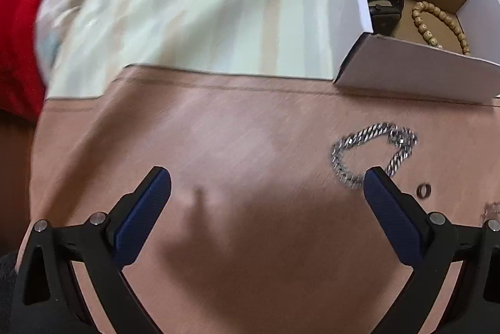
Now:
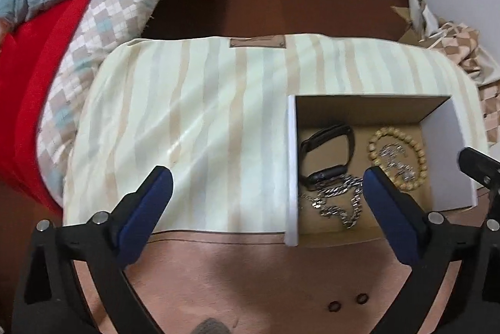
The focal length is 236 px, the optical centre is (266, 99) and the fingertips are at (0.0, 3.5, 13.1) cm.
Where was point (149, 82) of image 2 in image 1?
out of view
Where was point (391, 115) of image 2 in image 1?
out of view
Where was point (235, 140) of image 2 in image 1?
out of view
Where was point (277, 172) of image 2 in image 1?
[321, 14]
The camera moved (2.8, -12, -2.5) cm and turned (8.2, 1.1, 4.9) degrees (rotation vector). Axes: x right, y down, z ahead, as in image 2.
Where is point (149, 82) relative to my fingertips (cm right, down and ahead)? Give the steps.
Same point in image 1: out of view, so can't triangulate
Depth ≈ 27.7 cm
Right of the camera ≈ -15.1 cm
Down from the camera ≈ -2.2 cm
From the fingertips = (right, down, depth) − fingertips = (-15.1, -2.2, 27.7) − (0.0, 3.5, 13.1) = (-15.1, -5.7, 14.6) cm
Would the fingertips close on that exact spot? no
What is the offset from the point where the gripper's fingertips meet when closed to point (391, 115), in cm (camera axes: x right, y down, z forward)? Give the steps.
Same point in image 1: out of view, so can't triangulate
Depth ≈ 22.2 cm
Right of the camera ≈ 13.1 cm
Down from the camera ≈ 1.7 cm
From the fingertips = (right, down, depth) − fingertips = (13.1, 1.7, 22.2) − (0.0, 3.5, 13.1) = (13.1, -1.8, 9.1) cm
Would the fingertips close on that exact spot? no
